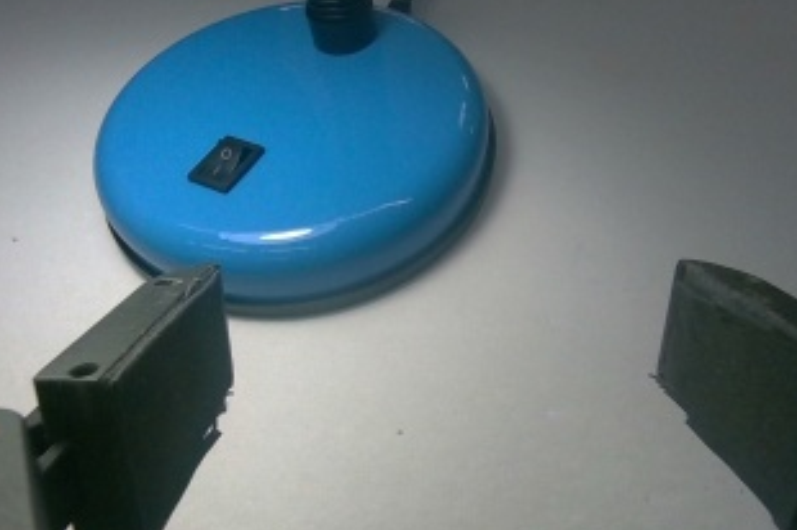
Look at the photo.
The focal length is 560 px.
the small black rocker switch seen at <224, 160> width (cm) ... 2.0
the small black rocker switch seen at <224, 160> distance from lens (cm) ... 17.5
